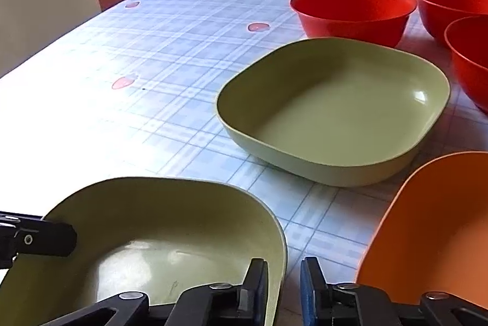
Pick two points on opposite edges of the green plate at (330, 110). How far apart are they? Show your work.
Actual size ~ 14.5 cm
Opposite edges: (236, 75), (423, 137)
Size in pixels = sqrt((423 - 236)**2 + (137 - 75)**2) = 197 px
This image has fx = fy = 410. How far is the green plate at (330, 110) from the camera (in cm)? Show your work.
Distance from the camera = focal length * actual size / size in pixels = 410 * 14.5 / 197 = 30.2 cm
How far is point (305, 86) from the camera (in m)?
0.34
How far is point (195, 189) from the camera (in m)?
0.19
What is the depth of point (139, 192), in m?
0.20
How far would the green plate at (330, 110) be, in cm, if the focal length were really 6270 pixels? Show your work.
Distance from the camera = focal length * actual size / size in pixels = 6270 * 14.5 / 197 = 461.5 cm
